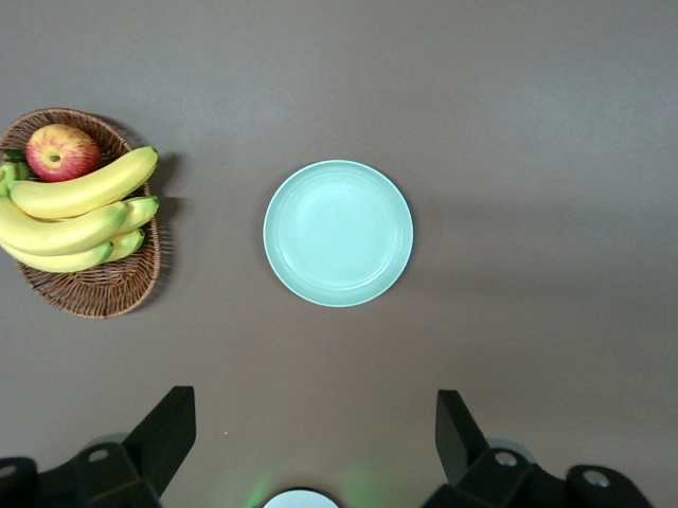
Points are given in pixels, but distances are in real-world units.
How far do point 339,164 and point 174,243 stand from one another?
259 mm

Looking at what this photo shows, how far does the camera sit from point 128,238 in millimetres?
523

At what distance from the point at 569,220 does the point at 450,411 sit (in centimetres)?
51.7

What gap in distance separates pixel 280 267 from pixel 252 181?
0.12m

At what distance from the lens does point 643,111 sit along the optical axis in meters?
0.52

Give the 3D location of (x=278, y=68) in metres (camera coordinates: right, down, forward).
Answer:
(-0.081, -0.241, 0.517)

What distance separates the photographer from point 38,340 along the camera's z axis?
61.9cm

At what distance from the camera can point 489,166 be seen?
21.36 inches

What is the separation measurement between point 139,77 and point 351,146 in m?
0.29

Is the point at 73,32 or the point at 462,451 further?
the point at 73,32

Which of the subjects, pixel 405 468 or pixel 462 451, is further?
pixel 405 468

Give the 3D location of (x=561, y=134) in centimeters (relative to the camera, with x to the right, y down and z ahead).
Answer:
(28.6, -16.1, 53.0)

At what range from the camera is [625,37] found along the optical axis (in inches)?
19.72

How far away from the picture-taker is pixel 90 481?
0.09 m

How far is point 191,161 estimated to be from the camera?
1.799ft

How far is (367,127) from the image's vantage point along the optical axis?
534 millimetres

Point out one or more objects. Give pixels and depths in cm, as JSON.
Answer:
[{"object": "plate", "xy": [337, 234], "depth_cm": 56.6}]

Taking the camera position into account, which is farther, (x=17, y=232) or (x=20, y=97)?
(x=20, y=97)
